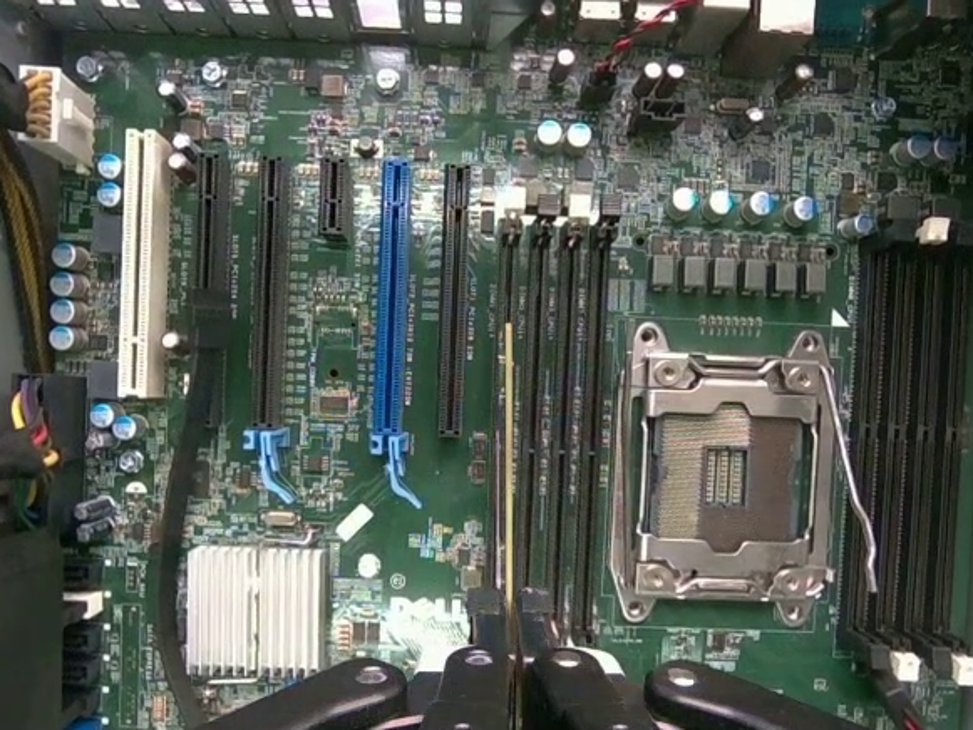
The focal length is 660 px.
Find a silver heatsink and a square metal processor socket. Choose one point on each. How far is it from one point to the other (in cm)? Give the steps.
Silver heatsink: pixel (258, 611), depth ≈ 22.1 cm
Square metal processor socket: pixel (731, 478), depth ≈ 22.6 cm
Offset in the image plane ≈ 16.7 cm
Depth offset = 22.6 - 22.1 = 0.5 cm
Distance = sqrt(offset in the image plane^2 + depth offset^2) = sqrt(16.7^2 + 0.5^2) = 16.7 cm
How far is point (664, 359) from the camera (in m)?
0.222
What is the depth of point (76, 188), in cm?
22.1
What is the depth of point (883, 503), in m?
0.225
